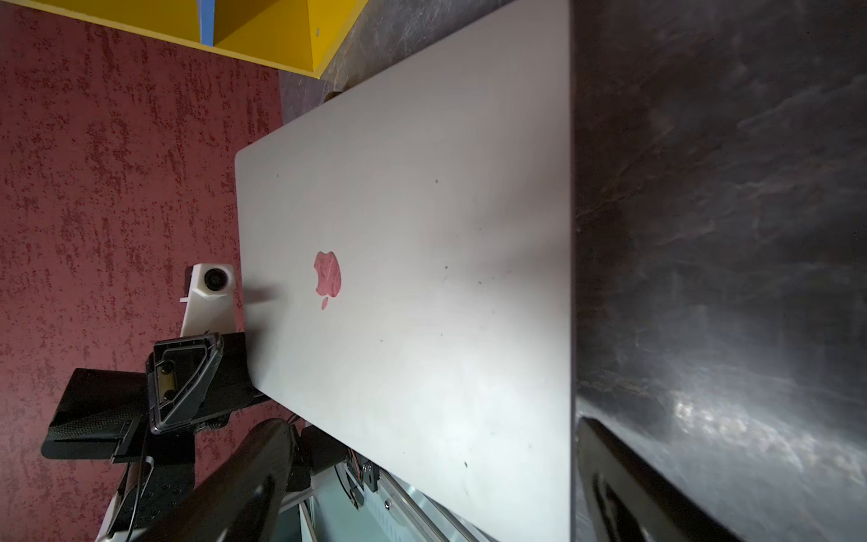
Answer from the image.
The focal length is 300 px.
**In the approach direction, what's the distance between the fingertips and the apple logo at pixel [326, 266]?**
12.5 cm along the approach axis.

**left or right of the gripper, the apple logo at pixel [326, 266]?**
From what I can see, left.

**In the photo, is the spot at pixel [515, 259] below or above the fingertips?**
In the photo, the spot at pixel [515, 259] is above the fingertips.

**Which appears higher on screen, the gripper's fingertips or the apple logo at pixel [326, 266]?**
The apple logo at pixel [326, 266] is higher in the image.

